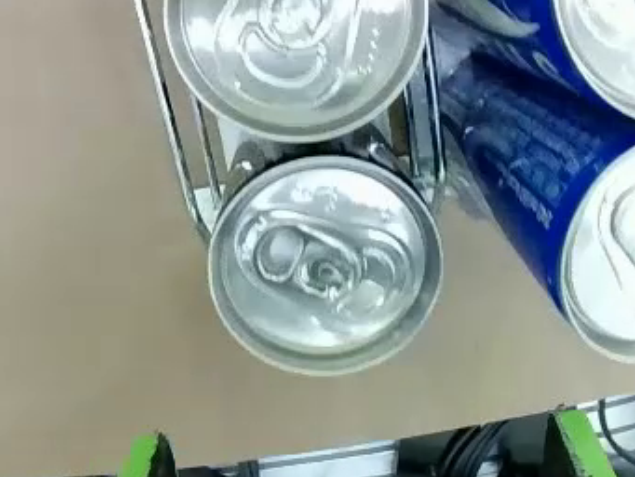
what is distance of the point at x=596, y=286 to the camera
Reply in plain English. About 13.4 cm.
what is distance of the point at x=272, y=34 to the camera
Reply in plain English. About 12.6 cm.
what is distance of the point at x=563, y=263 to the camera
Reply in plain English. About 13.0 cm.
what is distance of the point at x=336, y=71 to the camera
Reply in plain English. About 12.9 cm.
